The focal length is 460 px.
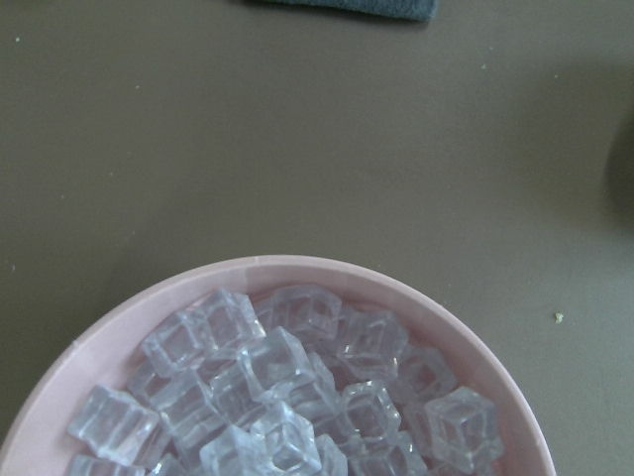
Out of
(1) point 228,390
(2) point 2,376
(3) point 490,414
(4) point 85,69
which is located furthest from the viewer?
(4) point 85,69

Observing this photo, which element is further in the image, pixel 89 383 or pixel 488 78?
pixel 488 78

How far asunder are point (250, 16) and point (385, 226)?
0.153 metres

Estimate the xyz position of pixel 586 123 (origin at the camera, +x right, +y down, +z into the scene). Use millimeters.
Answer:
(169, -71, 288)

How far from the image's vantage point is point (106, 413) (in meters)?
0.187

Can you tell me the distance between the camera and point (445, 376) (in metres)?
0.195

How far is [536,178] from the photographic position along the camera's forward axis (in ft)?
0.925

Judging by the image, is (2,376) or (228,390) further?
(2,376)

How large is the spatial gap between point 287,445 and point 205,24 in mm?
240

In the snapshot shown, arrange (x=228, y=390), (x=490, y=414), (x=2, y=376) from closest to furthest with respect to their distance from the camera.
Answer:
1. (x=490, y=414)
2. (x=228, y=390)
3. (x=2, y=376)

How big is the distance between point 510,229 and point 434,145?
0.226ft

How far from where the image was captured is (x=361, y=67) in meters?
0.281

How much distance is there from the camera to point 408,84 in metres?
0.282

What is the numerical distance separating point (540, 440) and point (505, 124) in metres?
0.190

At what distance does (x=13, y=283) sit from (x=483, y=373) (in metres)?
0.248

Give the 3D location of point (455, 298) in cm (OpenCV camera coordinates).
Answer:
(8.1, 3.7, 27.1)

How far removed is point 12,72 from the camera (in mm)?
267

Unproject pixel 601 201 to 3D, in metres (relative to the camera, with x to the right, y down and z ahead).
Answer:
(0.176, -0.022, 0.283)

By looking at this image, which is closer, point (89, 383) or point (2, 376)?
point (89, 383)

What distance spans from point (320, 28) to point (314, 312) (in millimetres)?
180

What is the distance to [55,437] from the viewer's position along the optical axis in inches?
7.03

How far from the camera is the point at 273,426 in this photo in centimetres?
20.2

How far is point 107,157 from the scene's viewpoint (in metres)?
0.265
